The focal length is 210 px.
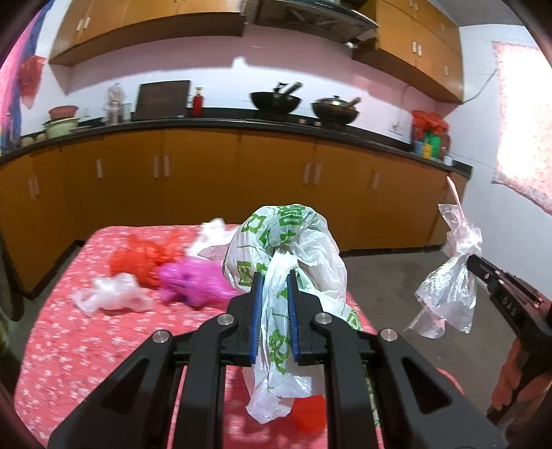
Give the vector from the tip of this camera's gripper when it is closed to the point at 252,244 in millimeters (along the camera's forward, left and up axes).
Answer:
(1, 15, 22)

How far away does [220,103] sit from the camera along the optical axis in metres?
1.326

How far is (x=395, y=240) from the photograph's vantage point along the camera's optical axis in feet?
4.671

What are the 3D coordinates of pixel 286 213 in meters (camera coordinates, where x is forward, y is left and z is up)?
(0.143, -0.007, 0.007)

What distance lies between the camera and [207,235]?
336 mm

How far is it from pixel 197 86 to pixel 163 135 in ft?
2.232

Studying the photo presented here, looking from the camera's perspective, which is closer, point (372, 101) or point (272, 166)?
point (272, 166)

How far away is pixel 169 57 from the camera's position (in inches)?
42.48

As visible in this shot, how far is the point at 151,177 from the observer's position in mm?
939

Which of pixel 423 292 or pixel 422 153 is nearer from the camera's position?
pixel 423 292

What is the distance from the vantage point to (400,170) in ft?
3.831

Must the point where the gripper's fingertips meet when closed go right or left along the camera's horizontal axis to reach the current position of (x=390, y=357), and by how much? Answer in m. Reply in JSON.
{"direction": "right", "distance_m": 0.039}

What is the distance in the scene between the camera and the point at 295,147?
101.6cm

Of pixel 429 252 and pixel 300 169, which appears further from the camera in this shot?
pixel 429 252

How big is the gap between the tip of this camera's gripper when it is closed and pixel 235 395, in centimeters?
16.6

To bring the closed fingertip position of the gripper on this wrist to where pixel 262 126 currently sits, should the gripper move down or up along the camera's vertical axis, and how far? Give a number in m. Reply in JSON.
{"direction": "up", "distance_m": 0.501}

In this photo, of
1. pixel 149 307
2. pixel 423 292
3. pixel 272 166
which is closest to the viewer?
pixel 423 292

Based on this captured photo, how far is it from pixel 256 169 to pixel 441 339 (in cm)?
134.3

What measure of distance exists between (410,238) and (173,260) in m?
1.686

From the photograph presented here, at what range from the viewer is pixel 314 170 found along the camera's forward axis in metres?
1.084

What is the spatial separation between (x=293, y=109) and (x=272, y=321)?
1298mm

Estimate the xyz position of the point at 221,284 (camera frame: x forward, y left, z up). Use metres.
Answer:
(0.282, 0.075, -0.083)

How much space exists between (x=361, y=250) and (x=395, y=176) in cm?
61.5

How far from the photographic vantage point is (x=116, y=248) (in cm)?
36.8

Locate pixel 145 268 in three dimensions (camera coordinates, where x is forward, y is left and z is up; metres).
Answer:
(0.279, 0.202, -0.067)

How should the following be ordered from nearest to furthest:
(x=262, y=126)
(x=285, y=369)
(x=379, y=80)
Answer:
(x=285, y=369)
(x=262, y=126)
(x=379, y=80)

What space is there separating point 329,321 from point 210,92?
163.4cm
